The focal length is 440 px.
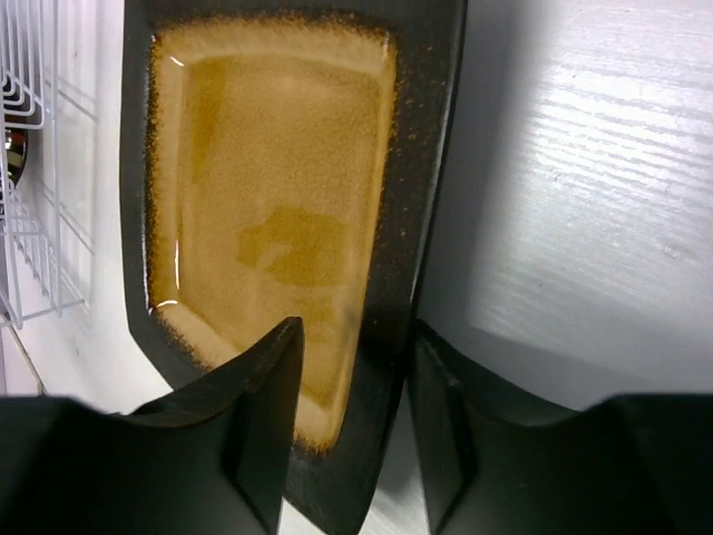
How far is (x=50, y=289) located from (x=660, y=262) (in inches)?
20.56

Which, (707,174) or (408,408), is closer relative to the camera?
(707,174)

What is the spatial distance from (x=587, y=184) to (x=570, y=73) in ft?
0.091

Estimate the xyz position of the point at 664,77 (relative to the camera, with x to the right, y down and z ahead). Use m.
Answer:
(0.068, -0.041, 0.095)

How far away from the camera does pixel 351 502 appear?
0.491ft

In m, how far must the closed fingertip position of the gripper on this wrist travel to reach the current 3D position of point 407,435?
0.046

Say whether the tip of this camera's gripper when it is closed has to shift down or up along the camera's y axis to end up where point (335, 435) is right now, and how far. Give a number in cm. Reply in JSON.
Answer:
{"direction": "down", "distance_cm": 4.0}

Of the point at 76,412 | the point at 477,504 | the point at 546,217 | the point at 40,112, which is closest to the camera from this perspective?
the point at 76,412

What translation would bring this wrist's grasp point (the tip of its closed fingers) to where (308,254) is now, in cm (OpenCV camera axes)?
(-1.7, -2.5, 2.2)

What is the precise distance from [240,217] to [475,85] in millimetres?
118

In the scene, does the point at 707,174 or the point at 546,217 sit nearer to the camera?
the point at 707,174

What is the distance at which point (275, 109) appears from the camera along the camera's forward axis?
0.564ft

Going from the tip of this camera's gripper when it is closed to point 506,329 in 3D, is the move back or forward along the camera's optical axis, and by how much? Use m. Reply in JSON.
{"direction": "back", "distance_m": 0.022}

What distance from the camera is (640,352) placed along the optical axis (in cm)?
10.5

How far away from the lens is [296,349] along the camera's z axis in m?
0.139

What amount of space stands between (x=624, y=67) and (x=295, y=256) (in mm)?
122

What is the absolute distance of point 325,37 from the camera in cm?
14.1

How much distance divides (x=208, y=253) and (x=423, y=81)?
5.81 inches

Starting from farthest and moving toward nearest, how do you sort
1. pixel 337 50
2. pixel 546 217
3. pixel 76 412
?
pixel 337 50 → pixel 546 217 → pixel 76 412

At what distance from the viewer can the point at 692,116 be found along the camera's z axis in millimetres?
93

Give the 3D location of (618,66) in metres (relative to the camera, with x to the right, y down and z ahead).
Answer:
(0.061, -0.046, 0.100)

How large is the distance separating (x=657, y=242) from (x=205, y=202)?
0.186m

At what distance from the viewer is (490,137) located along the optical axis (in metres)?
0.123

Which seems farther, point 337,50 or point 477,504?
point 337,50

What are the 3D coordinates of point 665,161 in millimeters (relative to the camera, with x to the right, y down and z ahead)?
(70, -23, 97)

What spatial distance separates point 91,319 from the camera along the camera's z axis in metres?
0.386

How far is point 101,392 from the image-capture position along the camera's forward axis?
39.6 centimetres
